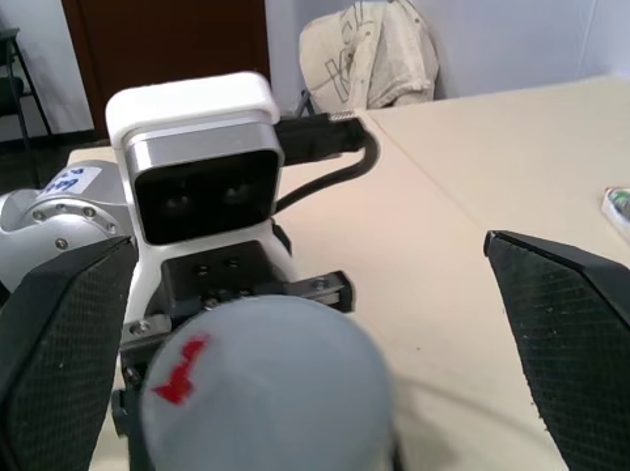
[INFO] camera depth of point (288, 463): 81 mm.
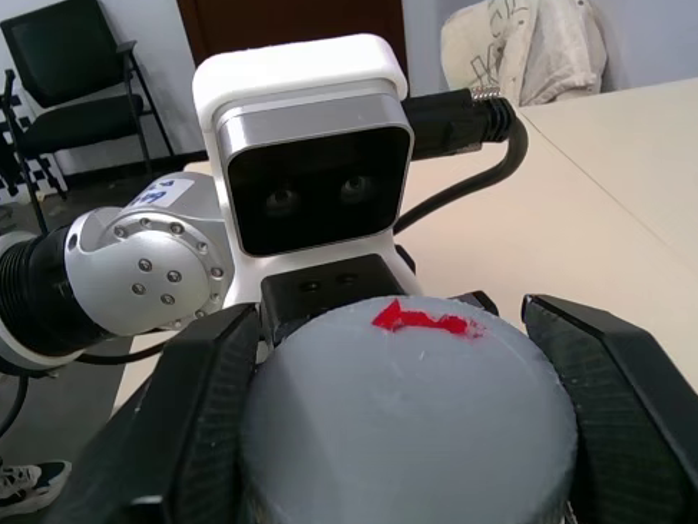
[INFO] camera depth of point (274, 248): 146 mm.
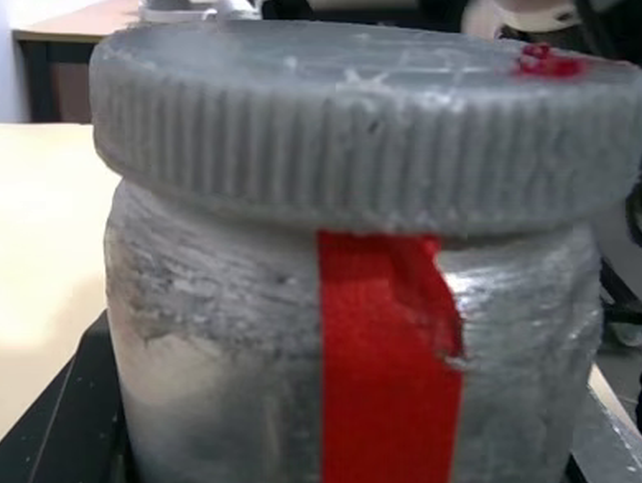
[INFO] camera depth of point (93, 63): 60 mm.
